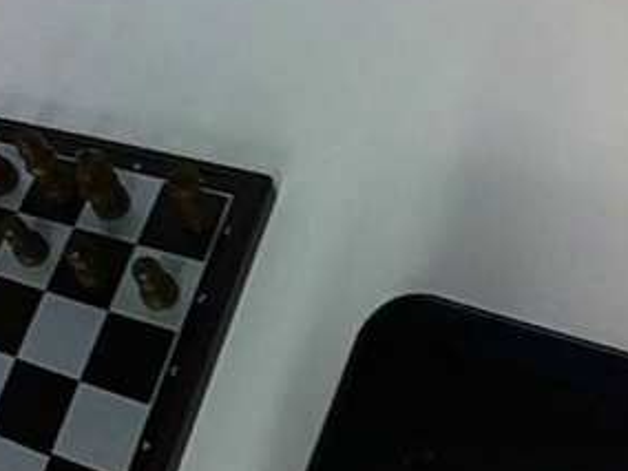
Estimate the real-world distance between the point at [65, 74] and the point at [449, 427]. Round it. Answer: 27 cm.
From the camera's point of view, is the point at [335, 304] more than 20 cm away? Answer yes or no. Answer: Yes.
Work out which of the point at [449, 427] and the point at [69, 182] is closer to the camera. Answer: The point at [449, 427].
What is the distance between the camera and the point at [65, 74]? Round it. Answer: 39 cm.
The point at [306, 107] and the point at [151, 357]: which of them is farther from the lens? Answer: The point at [306, 107].
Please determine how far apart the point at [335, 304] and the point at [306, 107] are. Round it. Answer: 10 cm.
